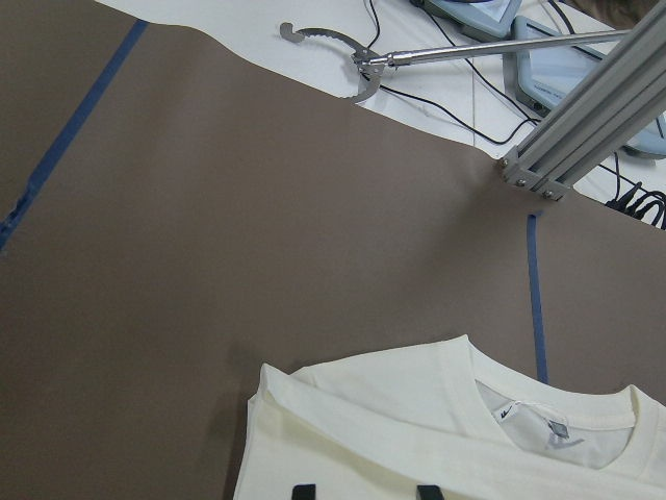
What's the 3D distance the spot at pixel (142,392) to the spot at pixel (587,120), in mm? Just the number. 405
What's the 3D distance the spot at pixel (414,32) to the spot at pixel (465,115), in mm? Just the number. 176
What's the 3D distance the spot at pixel (253,463) to the spot at pixel (148,227), in mm? Just the number. 169
Estimate depth: the spot at pixel (414,32). Use mm. Just the number. 770
Please tell me whether the spot at pixel (465,115) or the spot at pixel (29,399) is farther from the camera. spot at pixel (465,115)
From where this photo was taken, how far away is the spot at pixel (587,120), in mm? Just the number. 414
Depth-wise, the spot at pixel (253,463) or the spot at pixel (148,227): which comes first? spot at pixel (253,463)
How far does the spot at pixel (142,392) lie from the point of view of this shot, in mm? Just the number. 280
